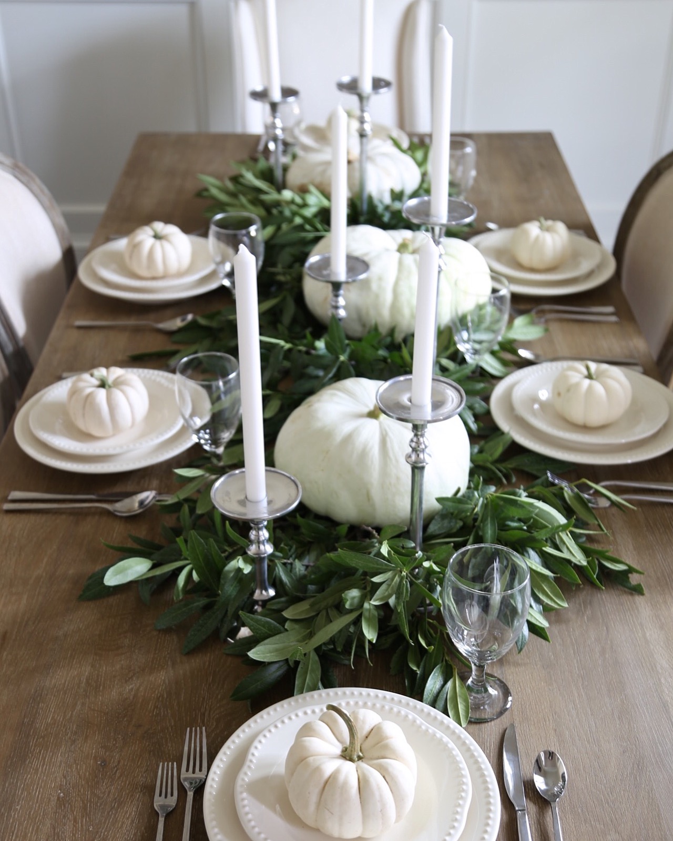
> Give me the longest visible dimension of the clear wine glass at pixel (486, 617).
0.6 ft
> Give me the longest visible dimension of the silver candlestick holder at pixel (418, 421).
0.6 ft
> Give me the longest visible dimension of the tall white taper candle at pixel (248, 372).
0.8 ft
